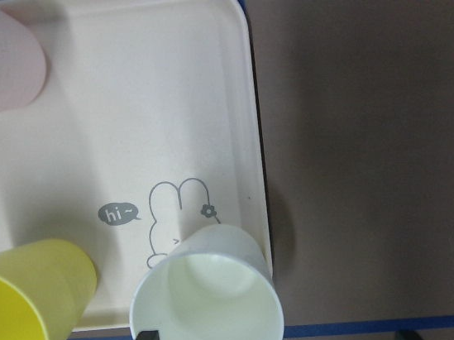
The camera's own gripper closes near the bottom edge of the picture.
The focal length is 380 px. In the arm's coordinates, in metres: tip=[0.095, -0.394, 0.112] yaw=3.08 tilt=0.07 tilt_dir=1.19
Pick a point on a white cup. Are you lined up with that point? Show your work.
White cup: at (209, 298)
Spot straight below the gripper: (277, 306)
Offset right in the image: about -0.047 m
Offset up in the image: about -0.033 m (measured in the arm's xy plane; from this camera angle, the point appears above the landing spot)
Image right, in the arm's axes = (cos(yaw), sin(yaw)) = (cos(3.08), sin(3.08)) = (-0.998, 0.062)
Image up, in the arm's axes = (-sin(yaw), cos(yaw)) = (-0.062, -0.998)
Move = offset right * image right + offset up * image up = -0.047 * (-0.998, 0.062) + (-0.033) * (-0.062, -0.998) = (0.049, 0.030) m
Target = tip + move = (0.095, -0.394) + (0.049, 0.030) = (0.144, -0.364) m
Length of the move = sqrt(0.049^2 + 0.030^2) = 0.057 m
Lined up (within 0.02 m)? 0.057 >= 0.02, so no
